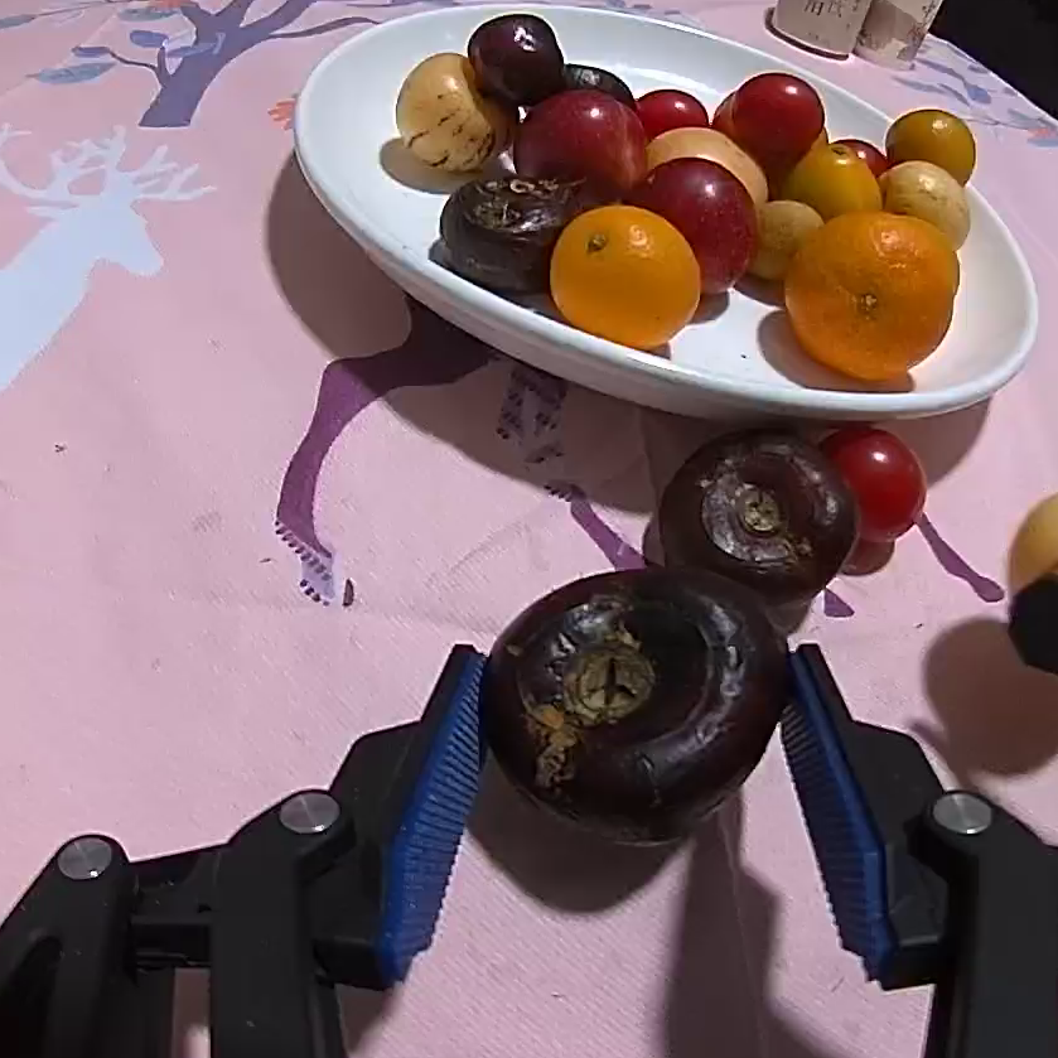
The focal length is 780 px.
To be at the dark wrinkled fruit at column 633, row 694, must the small red tomato at column 885, row 478 go farther from the camera or closer to it? Closer.
In the picture, would the white plate at column 998, row 318 be moved right or left to get to the dark wrinkled fruit at column 633, row 694? Left.
Is the width of the dark wrinkled fruit at column 633, row 694 under 6 centimeters? Yes or no? Yes.
To put the small red tomato at column 885, row 478 where the dark wrinkled fruit at column 633, row 694 is, should it go right or left in the photo? Left.
If the dark purple fruit at column 515, row 51 were slid to the dark wrinkled fruit at column 633, row 694, which way would it move in the image, down or up? Down.
with the dark wrinkled fruit at column 633, row 694 as reference, is the white plate at column 998, row 318 up or down in the image Up.
The dark purple fruit at column 515, row 51 doesn't move. Which way, right or left, does the small red tomato at column 885, row 478 need to travel in the image to reach it? Left.
